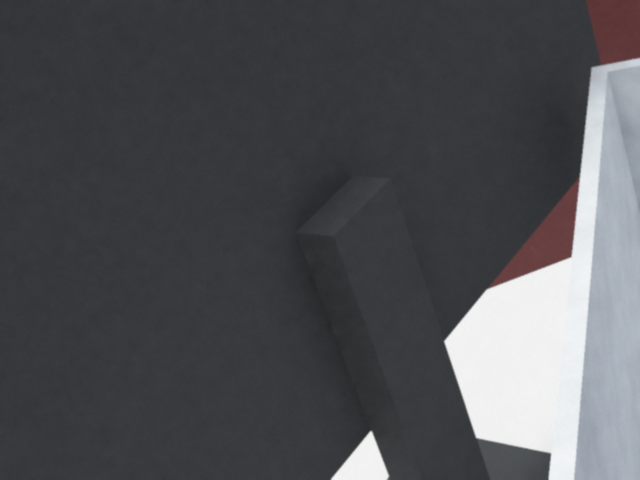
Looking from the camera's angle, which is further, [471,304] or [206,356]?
[471,304]

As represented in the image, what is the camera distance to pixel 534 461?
2.943 ft

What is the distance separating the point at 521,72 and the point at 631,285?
5.99 inches

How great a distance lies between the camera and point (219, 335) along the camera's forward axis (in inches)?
25.91

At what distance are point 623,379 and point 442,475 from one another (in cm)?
11.9

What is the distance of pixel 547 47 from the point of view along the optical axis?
0.880m

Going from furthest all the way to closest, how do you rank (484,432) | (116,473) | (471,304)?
(484,432) → (471,304) → (116,473)

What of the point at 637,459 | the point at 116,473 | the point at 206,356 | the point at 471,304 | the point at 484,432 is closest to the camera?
the point at 116,473

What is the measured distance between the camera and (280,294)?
0.691 meters

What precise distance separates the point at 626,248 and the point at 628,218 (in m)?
0.037

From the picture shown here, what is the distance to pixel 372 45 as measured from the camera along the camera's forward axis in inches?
28.91

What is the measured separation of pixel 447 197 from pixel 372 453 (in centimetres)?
25.1

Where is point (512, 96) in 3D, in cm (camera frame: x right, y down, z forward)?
(12.2, -9.1, 85.1)

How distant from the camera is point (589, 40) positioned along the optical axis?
923 millimetres

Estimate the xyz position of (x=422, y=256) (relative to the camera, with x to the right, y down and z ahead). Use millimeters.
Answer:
(60, 10, 788)

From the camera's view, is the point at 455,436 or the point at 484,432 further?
the point at 484,432

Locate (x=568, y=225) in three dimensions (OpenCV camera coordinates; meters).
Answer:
(0.524, -0.031, 2.828)

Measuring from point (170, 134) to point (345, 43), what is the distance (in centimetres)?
13.8

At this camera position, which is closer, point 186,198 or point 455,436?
point 186,198

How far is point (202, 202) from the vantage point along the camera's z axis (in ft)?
2.104

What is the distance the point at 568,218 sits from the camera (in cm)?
285.1

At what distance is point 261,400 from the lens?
68.6 centimetres

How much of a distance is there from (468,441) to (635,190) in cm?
23.5
